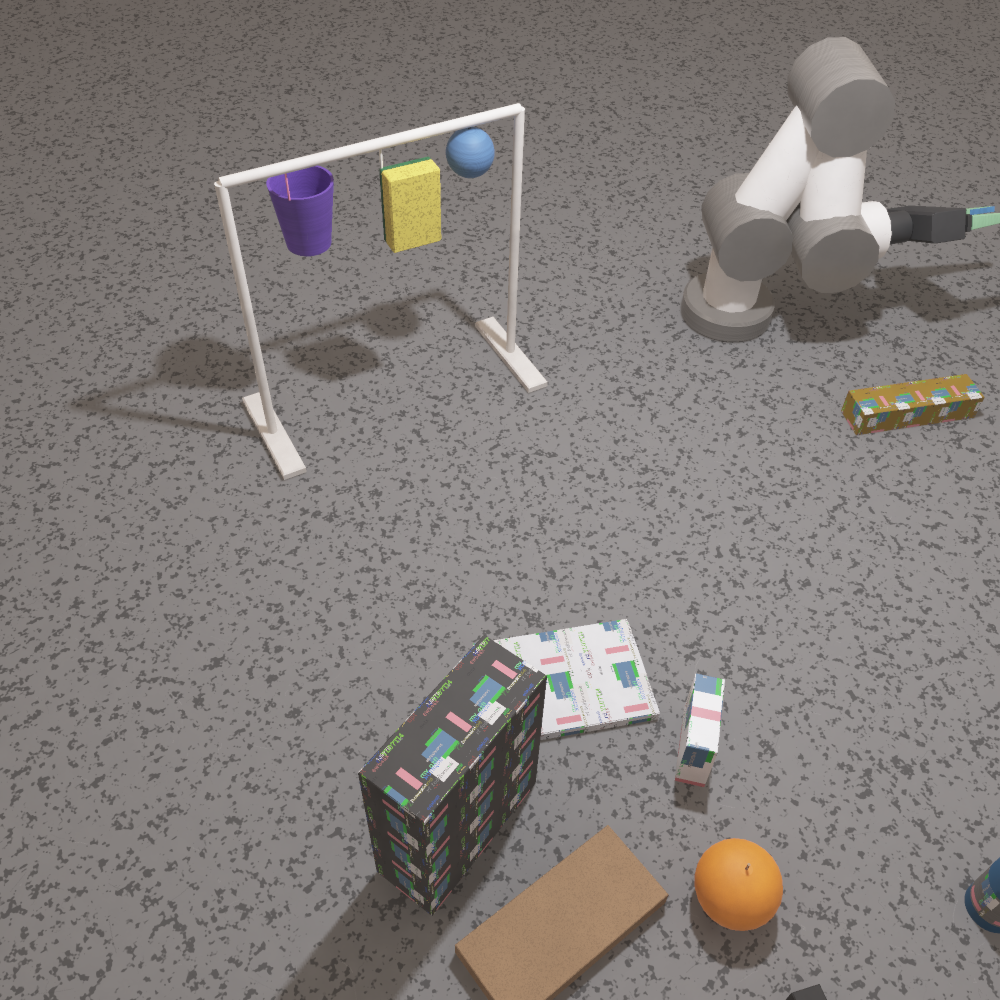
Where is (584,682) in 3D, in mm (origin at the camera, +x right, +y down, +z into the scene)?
(90, 195, 1072)

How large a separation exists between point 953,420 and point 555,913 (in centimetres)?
87.8

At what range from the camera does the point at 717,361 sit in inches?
56.64

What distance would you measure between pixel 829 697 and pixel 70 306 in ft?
3.89

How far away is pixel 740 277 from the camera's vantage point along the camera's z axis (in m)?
1.39

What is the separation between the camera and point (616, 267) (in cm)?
158.2

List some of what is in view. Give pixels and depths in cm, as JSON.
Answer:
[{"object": "box", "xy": [700, 730], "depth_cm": 96.8}, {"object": "ball", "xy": [470, 152], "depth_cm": 113.4}]

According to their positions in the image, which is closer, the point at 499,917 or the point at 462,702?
the point at 462,702

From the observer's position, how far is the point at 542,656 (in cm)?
109.2

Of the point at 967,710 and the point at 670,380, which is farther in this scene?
the point at 670,380

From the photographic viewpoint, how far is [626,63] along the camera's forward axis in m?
2.04

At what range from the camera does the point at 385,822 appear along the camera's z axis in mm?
828

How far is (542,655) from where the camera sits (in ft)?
3.59

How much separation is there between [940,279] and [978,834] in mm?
928

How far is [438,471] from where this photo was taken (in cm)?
128.6

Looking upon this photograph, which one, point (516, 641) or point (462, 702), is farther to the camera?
point (516, 641)

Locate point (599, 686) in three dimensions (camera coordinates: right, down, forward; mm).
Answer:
(106, 199, 1069)

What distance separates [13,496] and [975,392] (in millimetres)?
1256
